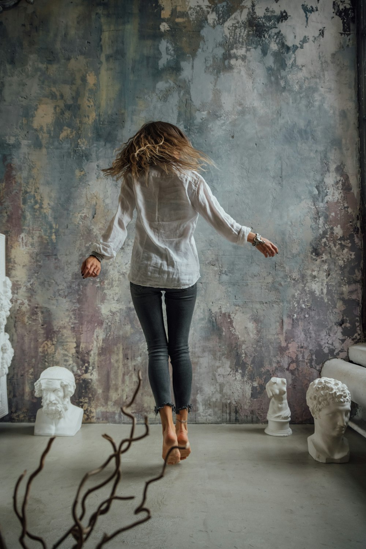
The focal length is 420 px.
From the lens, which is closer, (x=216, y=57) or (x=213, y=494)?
(x=213, y=494)

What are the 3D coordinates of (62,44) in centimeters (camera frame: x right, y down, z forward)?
(-89, -169, 313)

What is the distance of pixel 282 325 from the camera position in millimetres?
3068

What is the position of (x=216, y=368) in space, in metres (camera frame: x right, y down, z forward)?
(0.24, 0.68, 3.04)

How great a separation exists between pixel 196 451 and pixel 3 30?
10.6 ft

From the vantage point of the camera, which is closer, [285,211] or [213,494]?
[213,494]

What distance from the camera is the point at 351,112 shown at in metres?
3.11

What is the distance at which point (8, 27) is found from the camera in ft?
10.3

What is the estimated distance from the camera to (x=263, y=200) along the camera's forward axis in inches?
122

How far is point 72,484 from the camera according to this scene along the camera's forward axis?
203 centimetres

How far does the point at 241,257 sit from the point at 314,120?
3.76 feet

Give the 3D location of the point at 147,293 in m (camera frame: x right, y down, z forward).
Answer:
(-0.19, 0.10, 2.27)

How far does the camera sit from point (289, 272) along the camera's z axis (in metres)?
3.09

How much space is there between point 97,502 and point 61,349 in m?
1.42

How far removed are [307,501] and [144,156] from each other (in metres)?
1.81

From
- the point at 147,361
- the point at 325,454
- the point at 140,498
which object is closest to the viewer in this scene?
the point at 140,498

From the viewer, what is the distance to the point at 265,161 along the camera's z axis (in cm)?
312

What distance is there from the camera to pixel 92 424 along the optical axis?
3010 millimetres

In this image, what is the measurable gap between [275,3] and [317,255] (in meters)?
1.88

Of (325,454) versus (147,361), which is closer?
(325,454)

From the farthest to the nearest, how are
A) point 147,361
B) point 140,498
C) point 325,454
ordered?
point 147,361 > point 325,454 > point 140,498

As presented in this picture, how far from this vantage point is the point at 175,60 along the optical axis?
3.10 metres

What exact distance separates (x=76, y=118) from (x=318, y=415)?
2571 millimetres
